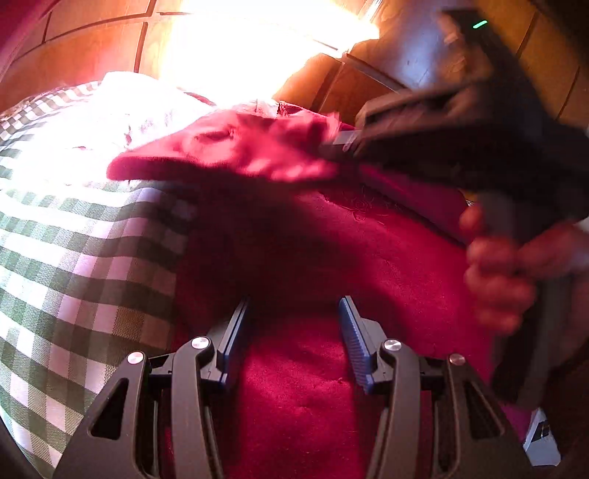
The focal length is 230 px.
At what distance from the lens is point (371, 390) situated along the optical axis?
6.8cm

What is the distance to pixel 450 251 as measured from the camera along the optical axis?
0.212 metres

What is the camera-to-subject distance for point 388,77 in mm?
329

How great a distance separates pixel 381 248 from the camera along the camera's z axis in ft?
0.567

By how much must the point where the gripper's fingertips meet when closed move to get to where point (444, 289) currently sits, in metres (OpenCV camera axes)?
(0.139, 0.003, 0.040)

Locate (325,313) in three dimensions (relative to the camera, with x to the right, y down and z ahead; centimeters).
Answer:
(2.0, 3.9, 13.0)

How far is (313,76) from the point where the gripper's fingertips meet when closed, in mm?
425

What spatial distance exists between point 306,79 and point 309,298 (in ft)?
1.364

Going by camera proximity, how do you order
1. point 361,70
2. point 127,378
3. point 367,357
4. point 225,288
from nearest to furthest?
1. point 127,378
2. point 367,357
3. point 225,288
4. point 361,70

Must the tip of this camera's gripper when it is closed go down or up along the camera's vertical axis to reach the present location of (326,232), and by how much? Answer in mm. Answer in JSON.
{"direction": "up", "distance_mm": 46}

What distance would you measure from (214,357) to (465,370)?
3.82 inches

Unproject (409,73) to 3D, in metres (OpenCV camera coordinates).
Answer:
(0.240, -0.360, 0.314)

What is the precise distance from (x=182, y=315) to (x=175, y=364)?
48 millimetres

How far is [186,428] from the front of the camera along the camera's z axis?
42 millimetres

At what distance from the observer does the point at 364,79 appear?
339mm

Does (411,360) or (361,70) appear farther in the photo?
(361,70)

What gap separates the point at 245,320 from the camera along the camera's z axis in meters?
0.105

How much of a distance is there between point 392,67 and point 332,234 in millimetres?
420

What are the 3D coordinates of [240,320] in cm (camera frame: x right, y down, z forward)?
(-2.4, 3.3, 9.9)

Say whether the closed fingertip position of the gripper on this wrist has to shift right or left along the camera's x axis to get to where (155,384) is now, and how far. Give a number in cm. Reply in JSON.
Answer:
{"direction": "left", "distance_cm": 5.3}

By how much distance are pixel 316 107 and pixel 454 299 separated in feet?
1.343

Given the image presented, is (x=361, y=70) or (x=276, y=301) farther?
(x=361, y=70)

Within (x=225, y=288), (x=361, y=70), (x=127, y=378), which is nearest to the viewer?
(x=127, y=378)

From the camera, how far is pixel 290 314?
12.7 centimetres

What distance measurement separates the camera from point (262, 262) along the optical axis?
14.1 centimetres

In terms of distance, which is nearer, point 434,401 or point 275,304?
point 434,401

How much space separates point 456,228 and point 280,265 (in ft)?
0.773
